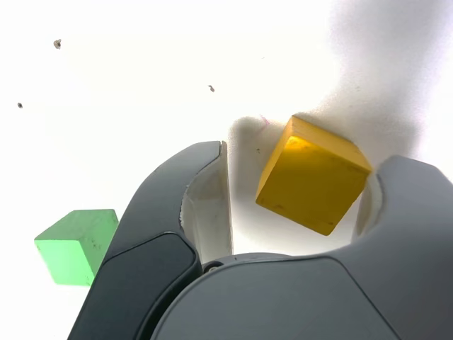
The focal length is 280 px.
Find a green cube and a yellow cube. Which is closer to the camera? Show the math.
Green cube: at (73, 246), depth ≈ 18.0 cm
Yellow cube: at (315, 173), depth ≈ 11.7 cm
Depths: 11.7 < 18.0
Answer: yellow cube
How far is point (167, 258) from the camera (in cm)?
6.8
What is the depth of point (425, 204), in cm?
7.2
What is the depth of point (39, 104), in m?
0.181
